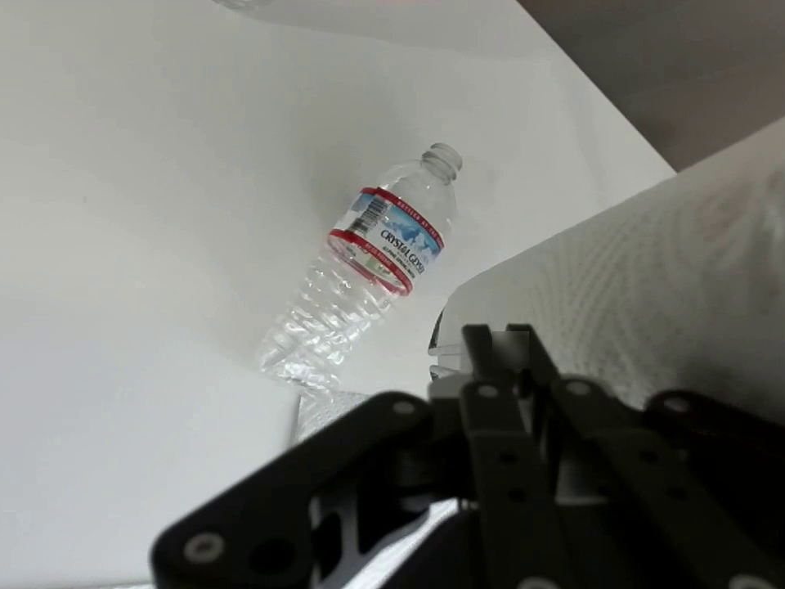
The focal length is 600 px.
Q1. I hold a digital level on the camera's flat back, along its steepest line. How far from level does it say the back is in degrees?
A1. 26

